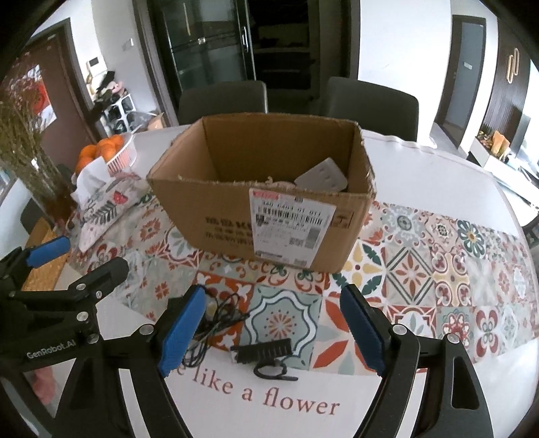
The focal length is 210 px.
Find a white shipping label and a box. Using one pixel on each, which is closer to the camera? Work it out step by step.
White shipping label: pixel (290, 227), depth ≈ 20.4 cm
Box: pixel (223, 161), depth ≈ 33.8 cm
Depths: 20.4 < 33.8
Answer: white shipping label
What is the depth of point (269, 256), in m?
0.270
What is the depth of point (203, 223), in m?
0.240
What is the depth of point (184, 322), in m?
0.082
